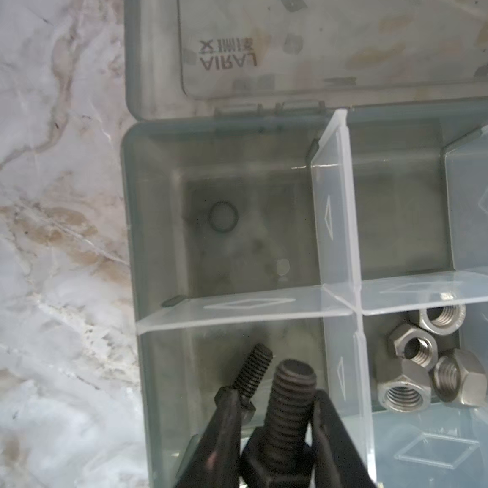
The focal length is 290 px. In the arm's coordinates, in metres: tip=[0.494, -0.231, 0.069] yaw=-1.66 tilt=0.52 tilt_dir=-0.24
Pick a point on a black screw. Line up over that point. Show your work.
Black screw: at (288, 416)
Where the gripper would land: (278, 405)
Offset right in the image ≈ 0.002 m
Offset up in the image ≈ 0.004 m
Image right, in the arm's axes = (cos(yaw), sin(yaw)) = (cos(-1.66), sin(-1.66)) = (-0.089, -0.996)
Image up, in the arm's axes = (-sin(yaw), cos(yaw)) = (0.996, -0.089)
Move = offset right × image right + offset up × image up = 0.002 × (-0.089, -0.996) + 0.004 × (0.996, -0.089) = (0.004, -0.002) m
New position = tip + move = (0.494, -0.231) + (0.004, -0.002) = (0.498, -0.233) m
Distance to move = √(0.004² + (-0.002)²) = 0.004 m
Lined up before the move (within 0.02 m)? 0.004 < 0.02, so yes
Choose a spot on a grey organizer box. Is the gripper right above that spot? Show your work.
Grey organizer box: at (313, 219)
Where the gripper would land: (278, 405)
Offset right in the image ≈ 0.022 m
Offset up in the image ≈ 0.064 m
Image right, in the arm's axes = (cos(yaw), sin(yaw)) = (cos(-1.66), sin(-1.66)) = (-0.089, -0.996)
Image up, in the arm's axes = (-sin(yaw), cos(yaw)) = (0.996, -0.089)
Move = offset right × image right + offset up × image up = 0.022 × (-0.089, -0.996) + 0.064 × (0.996, -0.089) = (0.062, -0.028) m
New position = tip + move = (0.494, -0.231) + (0.062, -0.028) = (0.556, -0.259) m
Distance to move = √(0.062² + (-0.028)²) = 0.068 m
Lined up (within 0.02 m)? 0.068 ≥ 0.02, so no
